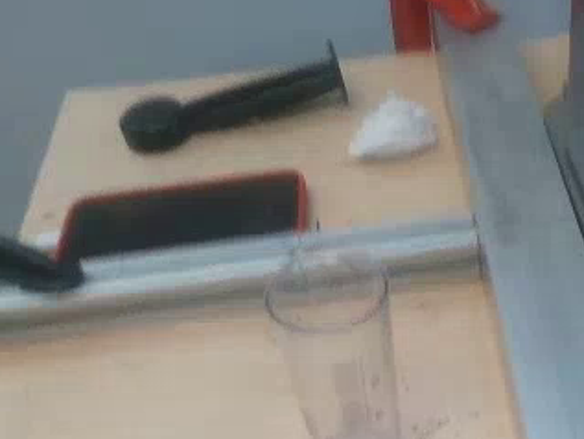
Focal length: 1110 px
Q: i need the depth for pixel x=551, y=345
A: approximately 0.500 meters
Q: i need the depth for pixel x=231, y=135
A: approximately 0.784 meters
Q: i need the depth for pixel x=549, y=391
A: approximately 0.478 meters
